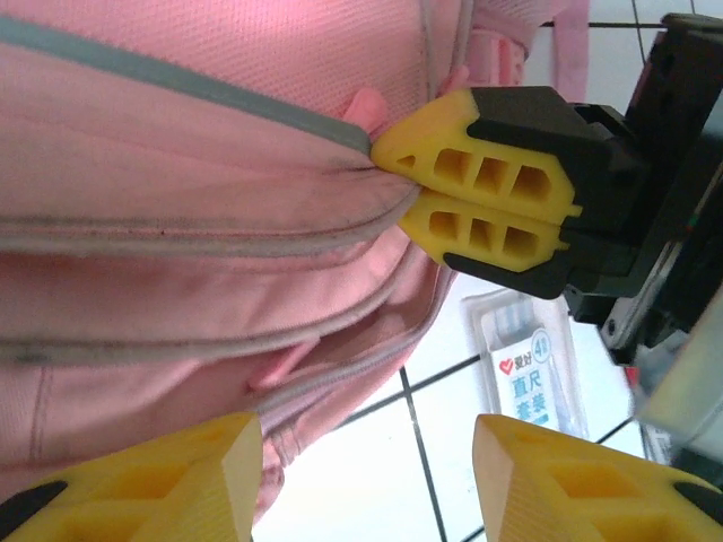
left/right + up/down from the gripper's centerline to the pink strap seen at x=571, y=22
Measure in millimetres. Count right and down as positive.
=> [150, -93]
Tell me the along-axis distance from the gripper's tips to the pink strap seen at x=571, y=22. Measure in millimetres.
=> 301
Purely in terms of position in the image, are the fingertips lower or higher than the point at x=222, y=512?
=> higher
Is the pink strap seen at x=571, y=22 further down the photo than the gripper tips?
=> no
